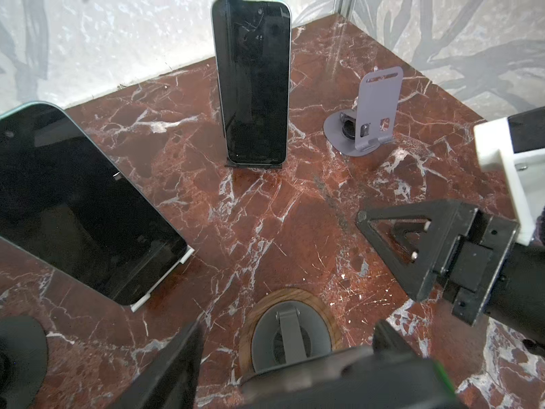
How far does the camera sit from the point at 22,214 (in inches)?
5.99

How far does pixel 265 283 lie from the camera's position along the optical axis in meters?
0.240

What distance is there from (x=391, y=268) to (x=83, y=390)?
0.268m

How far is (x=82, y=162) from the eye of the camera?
0.539 feet

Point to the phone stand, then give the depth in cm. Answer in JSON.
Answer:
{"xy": [258, 319], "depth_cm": 22.0}

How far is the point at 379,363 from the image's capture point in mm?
77

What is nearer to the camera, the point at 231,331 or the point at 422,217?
the point at 422,217

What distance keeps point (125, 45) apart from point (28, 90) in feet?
0.468

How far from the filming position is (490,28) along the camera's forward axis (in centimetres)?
33.7

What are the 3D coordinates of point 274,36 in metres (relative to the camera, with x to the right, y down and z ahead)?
(0.003, -0.145, 0.211)

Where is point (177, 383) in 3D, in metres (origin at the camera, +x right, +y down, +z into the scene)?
(-0.031, 0.055, 0.078)

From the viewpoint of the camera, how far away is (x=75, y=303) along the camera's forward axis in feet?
0.772

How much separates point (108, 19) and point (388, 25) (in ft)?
1.665

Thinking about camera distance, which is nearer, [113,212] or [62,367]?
[113,212]

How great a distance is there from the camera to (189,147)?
1.052 ft

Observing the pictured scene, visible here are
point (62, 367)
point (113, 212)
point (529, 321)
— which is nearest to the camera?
point (529, 321)

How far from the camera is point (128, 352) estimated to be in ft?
0.707

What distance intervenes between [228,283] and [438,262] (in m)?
0.187
